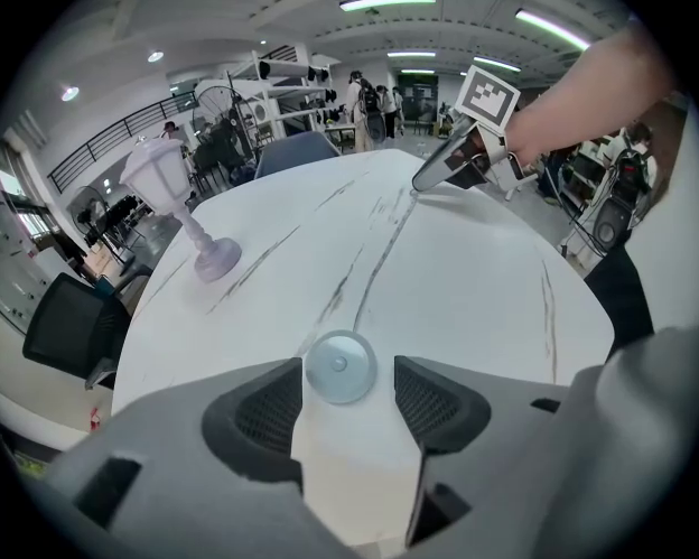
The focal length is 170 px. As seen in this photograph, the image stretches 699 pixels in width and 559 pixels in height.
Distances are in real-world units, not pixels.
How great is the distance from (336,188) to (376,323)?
0.28 metres

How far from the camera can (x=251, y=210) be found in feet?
1.02

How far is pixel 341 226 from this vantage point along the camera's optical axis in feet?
0.75

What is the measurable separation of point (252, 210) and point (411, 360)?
377mm

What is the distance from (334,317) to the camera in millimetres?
147

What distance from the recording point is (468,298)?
14.0 cm

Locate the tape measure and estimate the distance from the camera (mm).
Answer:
(341,366), 96 mm

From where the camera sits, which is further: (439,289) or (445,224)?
(445,224)

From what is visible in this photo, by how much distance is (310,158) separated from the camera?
2.156 feet

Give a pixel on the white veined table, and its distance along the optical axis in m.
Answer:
[471,271], 0.158 m

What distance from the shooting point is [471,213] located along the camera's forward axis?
0.22 m

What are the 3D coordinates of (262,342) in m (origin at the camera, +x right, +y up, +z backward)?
(-0.079, -0.057, -0.139)

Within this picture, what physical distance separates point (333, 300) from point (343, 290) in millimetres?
14

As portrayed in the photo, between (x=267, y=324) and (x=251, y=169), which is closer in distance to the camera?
(x=267, y=324)

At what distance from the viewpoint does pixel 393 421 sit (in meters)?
0.09

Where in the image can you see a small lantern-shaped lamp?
(183, 210)

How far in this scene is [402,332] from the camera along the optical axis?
13.2cm

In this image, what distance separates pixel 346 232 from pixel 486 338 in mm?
193

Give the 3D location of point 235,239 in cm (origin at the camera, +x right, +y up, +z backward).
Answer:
(-19.1, 6.7, -24.8)

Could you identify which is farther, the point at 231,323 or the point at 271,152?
the point at 271,152
